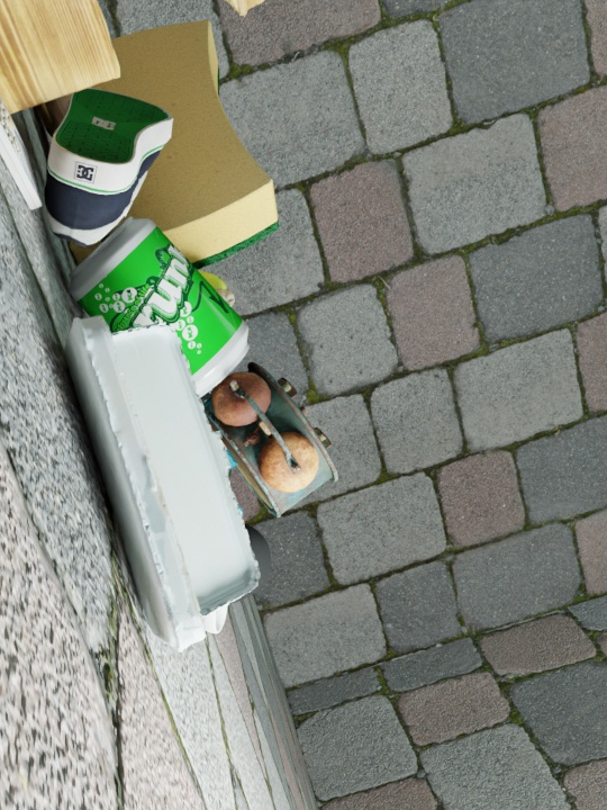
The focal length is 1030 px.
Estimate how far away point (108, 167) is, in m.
0.779
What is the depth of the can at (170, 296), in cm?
82.3
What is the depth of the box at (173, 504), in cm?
67.4
